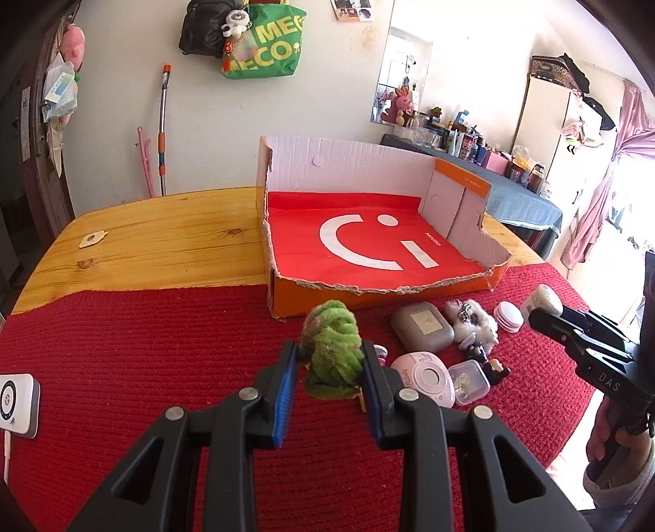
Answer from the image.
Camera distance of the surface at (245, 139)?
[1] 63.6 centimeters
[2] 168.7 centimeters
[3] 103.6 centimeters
3
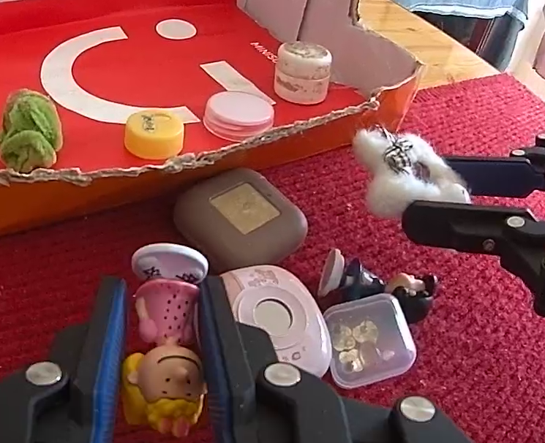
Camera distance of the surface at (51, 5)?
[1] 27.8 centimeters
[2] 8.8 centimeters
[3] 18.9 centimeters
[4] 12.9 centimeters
1
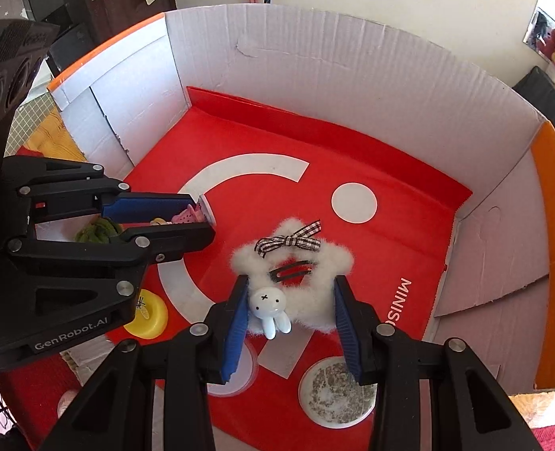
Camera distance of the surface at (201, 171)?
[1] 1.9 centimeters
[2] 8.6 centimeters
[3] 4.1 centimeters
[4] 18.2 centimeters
4
